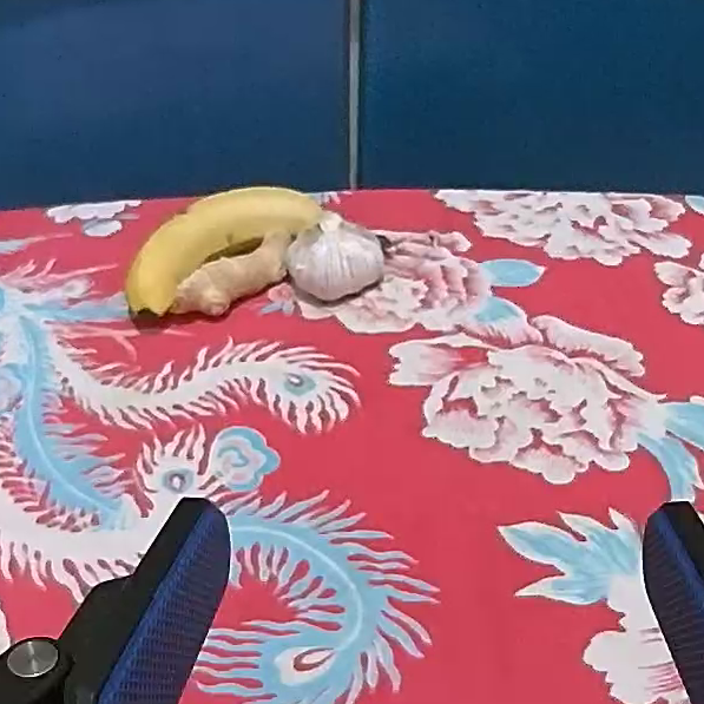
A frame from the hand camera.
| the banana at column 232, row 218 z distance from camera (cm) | 43.2 |
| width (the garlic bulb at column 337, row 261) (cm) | 5.2 |
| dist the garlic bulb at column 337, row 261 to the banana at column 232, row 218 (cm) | 8.5 |
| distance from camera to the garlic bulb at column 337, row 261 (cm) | 39.7 |
